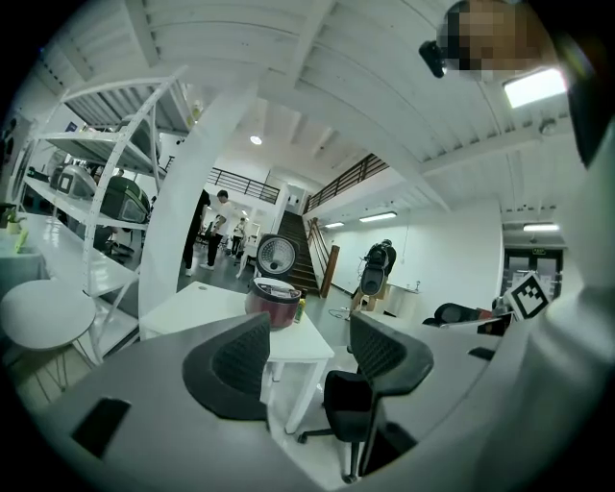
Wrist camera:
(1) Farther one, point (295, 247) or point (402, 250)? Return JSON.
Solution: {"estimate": "point (402, 250)"}
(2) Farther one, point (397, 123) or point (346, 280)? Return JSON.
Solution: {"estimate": "point (346, 280)"}
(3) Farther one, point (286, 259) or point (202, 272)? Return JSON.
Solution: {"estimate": "point (202, 272)"}
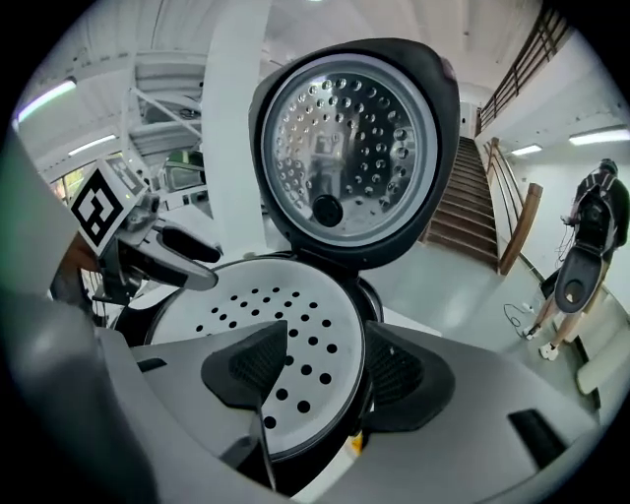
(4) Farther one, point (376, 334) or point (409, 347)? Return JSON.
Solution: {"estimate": "point (376, 334)"}
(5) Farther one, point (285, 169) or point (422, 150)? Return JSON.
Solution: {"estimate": "point (285, 169)"}
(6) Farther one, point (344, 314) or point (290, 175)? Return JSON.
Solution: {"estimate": "point (290, 175)"}
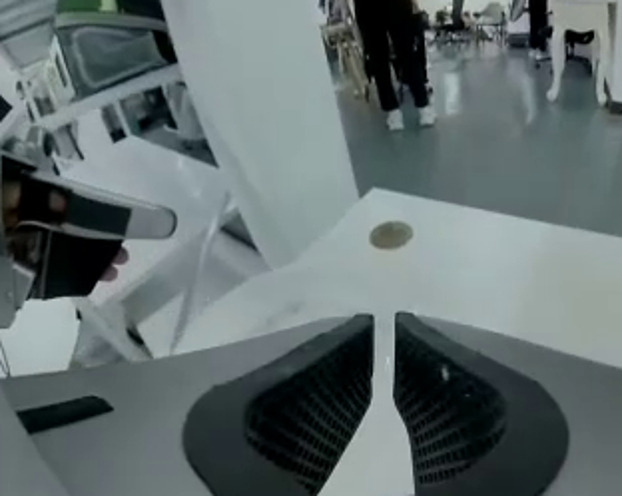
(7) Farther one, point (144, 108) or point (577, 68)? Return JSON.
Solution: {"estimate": "point (144, 108)"}
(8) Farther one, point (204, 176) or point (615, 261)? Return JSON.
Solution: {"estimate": "point (204, 176)"}
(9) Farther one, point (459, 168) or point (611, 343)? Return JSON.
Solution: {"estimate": "point (459, 168)"}
